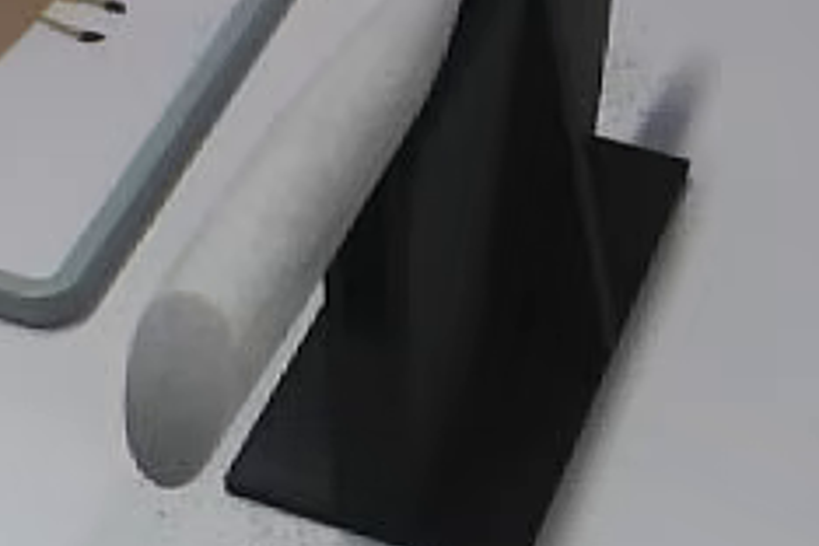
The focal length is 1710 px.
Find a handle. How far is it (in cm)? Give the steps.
Pixel: (250, 271)
Edges: (244, 173), (343, 232)
Size in the image = √((343 - 244)² + (232 - 173)²) = 115 px
Real size ≈ 2.0 cm
Depth = focal length · real size / size in the image = 1710 · 2.0 / 115 = 29.7 cm
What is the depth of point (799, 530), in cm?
42.7
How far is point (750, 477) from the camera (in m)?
0.436
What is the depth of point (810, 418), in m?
0.448
